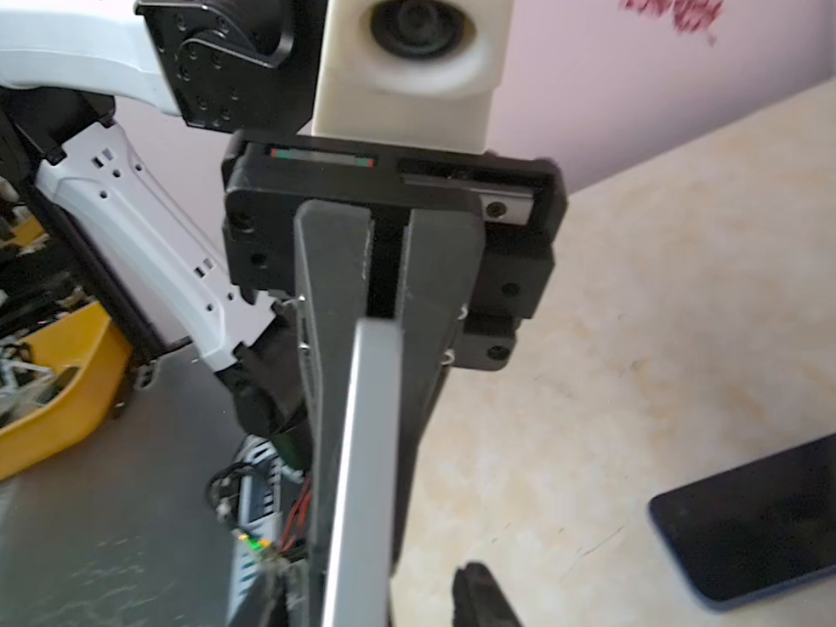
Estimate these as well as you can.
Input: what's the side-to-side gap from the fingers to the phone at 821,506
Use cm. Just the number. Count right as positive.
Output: +27
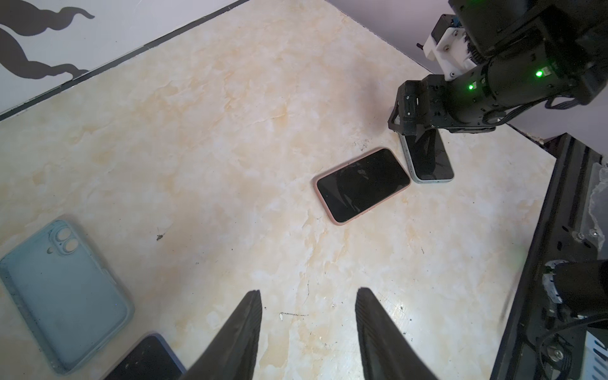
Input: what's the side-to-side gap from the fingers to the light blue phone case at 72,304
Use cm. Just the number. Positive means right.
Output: -26
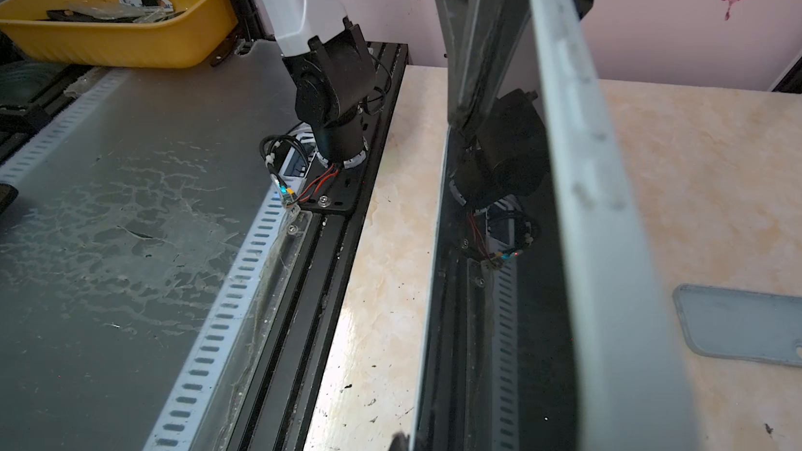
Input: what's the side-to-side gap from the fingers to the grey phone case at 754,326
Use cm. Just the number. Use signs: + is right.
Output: +34
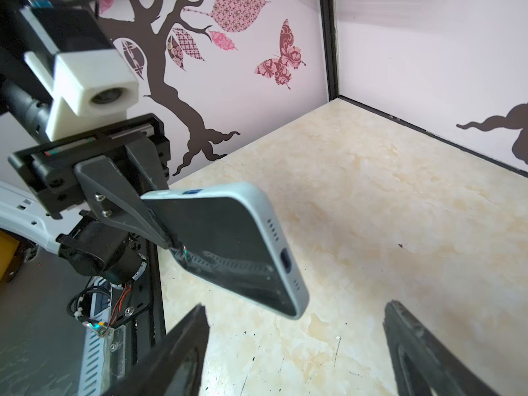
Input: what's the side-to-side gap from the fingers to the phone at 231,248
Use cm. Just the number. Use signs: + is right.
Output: -3
